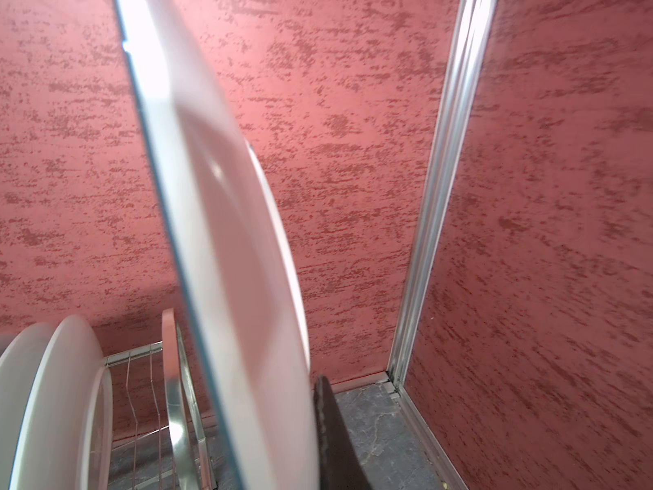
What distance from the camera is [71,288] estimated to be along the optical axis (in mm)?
378

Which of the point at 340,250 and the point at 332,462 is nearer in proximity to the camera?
the point at 332,462

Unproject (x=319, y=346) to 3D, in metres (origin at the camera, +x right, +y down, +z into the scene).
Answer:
(-0.020, 0.213, 0.629)

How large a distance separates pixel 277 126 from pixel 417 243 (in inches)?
14.27

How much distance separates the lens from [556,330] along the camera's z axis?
398mm

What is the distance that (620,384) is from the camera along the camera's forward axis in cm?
34.3

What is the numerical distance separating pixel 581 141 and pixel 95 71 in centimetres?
56.7

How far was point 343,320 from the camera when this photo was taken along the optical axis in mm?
624

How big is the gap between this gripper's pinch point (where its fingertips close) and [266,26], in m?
0.40

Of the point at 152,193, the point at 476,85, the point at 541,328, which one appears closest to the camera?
the point at 152,193

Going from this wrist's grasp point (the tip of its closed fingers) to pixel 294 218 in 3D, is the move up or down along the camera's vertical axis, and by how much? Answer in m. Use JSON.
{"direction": "up", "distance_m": 0.091}

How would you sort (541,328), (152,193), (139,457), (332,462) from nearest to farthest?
(332,462) < (152,193) < (541,328) < (139,457)

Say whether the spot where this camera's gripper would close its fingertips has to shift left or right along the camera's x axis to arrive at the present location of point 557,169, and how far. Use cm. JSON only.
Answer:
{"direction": "right", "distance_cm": 29.4}

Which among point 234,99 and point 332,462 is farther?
point 234,99

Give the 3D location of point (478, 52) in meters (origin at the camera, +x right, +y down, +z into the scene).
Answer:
(0.228, -0.273, 0.440)

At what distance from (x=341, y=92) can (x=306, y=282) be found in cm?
31.4

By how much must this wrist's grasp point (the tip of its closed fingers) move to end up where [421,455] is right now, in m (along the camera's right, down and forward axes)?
(0.194, 0.341, 0.482)

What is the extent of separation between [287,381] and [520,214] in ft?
1.52

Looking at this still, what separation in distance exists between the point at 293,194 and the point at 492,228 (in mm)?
320

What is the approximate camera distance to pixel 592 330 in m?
0.36

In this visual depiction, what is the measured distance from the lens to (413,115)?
0.47 meters

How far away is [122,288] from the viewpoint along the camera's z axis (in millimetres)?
406

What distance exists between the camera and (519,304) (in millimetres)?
439

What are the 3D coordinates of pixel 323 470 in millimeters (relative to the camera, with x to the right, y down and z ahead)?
(-1, 47, 62)

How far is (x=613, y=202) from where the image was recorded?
1.082 ft

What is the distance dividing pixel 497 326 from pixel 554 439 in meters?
0.14

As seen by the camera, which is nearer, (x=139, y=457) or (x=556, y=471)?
(x=556, y=471)
